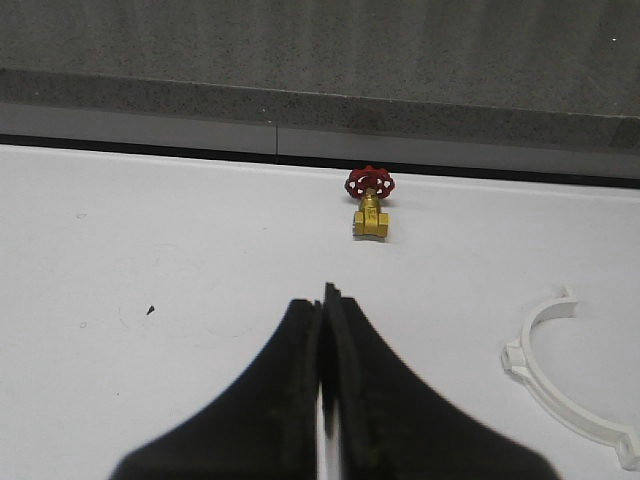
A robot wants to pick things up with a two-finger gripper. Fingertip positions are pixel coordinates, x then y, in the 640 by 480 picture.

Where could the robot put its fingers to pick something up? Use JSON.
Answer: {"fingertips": [[344, 198], [398, 197]]}

